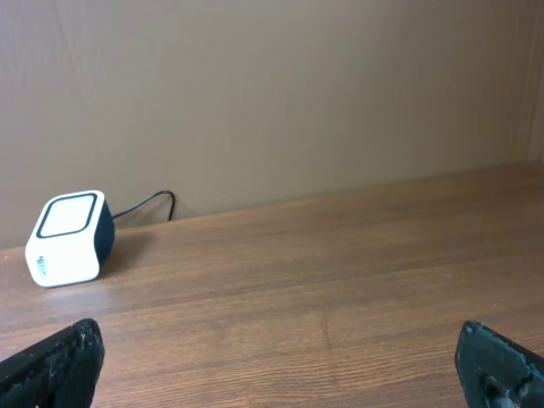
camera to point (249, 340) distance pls 14.1 inches.
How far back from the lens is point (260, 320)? 15.0 inches.
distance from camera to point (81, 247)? 18.9 inches.
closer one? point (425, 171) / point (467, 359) Point (467, 359).
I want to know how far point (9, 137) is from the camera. 22.8 inches.
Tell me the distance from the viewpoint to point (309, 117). 23.7 inches.
